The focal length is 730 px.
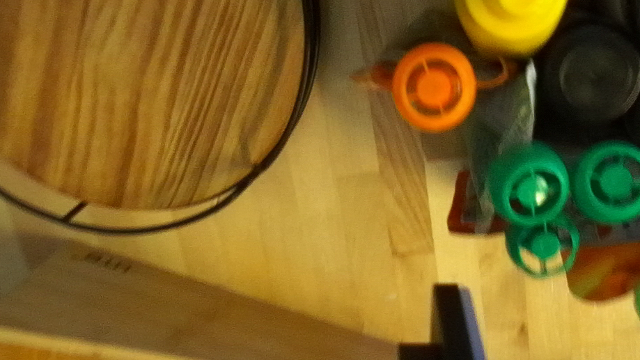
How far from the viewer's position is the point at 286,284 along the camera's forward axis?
0.498 m

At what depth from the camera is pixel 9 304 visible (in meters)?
0.426

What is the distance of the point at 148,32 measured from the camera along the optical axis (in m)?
0.435

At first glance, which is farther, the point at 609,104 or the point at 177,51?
the point at 177,51

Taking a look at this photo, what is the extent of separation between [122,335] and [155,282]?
2.74 inches

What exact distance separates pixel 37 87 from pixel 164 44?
8.5 centimetres

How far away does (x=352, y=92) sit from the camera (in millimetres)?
452

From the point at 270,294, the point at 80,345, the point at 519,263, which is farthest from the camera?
the point at 270,294

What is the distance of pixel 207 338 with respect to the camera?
0.446 meters

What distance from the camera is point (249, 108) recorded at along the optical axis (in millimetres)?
439

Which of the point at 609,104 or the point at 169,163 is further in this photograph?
the point at 169,163

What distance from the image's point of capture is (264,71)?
1.415ft

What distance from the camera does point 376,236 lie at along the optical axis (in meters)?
0.477

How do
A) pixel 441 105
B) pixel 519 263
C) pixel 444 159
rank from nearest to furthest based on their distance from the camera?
pixel 441 105 → pixel 519 263 → pixel 444 159

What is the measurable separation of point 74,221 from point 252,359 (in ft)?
0.534

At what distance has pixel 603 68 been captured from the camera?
0.320 meters

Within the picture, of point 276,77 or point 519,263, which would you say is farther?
point 276,77

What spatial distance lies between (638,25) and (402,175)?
0.624 feet

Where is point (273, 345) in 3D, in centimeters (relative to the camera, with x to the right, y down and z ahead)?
(-2.9, 10.5, 45.8)

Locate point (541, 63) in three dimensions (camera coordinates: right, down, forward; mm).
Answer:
(100, -52, 331)

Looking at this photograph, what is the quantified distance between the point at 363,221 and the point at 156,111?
144 mm

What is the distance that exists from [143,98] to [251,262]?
0.128 meters

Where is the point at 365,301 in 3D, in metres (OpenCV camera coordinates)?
(0.032, 0.083, 0.493)
